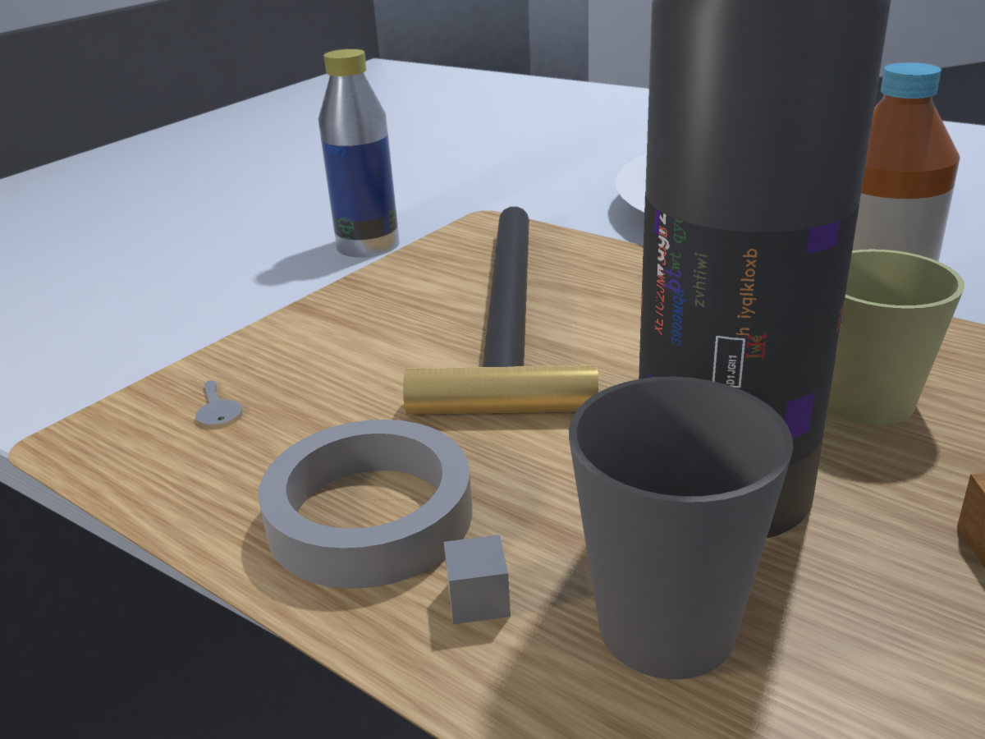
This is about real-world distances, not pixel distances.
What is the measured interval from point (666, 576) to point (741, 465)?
0.065 m

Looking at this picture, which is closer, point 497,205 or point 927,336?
point 927,336

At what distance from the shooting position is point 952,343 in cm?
58.9

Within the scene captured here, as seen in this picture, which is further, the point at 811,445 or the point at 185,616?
the point at 185,616

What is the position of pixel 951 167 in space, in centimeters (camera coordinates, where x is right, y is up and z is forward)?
(26.3, 11.6, 54.0)

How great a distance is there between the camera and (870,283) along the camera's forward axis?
21.09 inches

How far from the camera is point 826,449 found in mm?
500

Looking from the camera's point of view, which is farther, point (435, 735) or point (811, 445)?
point (811, 445)

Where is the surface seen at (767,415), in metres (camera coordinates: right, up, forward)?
(0.104, -0.018, 0.357)

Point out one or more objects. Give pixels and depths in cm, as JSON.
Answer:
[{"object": "bottle", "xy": [357, 159], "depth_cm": 71.5}, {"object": "cup", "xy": [672, 544], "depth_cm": 32.6}]

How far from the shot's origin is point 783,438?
34.2 centimetres

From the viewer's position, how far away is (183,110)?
1.142 metres

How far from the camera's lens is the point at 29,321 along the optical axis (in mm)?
684

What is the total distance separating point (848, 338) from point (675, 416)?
0.522ft

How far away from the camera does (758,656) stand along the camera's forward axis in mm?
381

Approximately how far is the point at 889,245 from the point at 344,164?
0.392 meters

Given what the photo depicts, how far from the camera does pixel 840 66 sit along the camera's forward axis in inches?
13.15

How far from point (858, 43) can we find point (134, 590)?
119.2 centimetres
